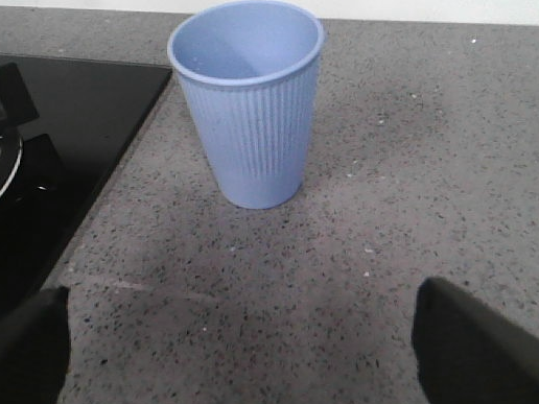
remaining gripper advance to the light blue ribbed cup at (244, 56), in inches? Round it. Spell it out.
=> Nine inches.
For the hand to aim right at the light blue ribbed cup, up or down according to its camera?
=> Up.
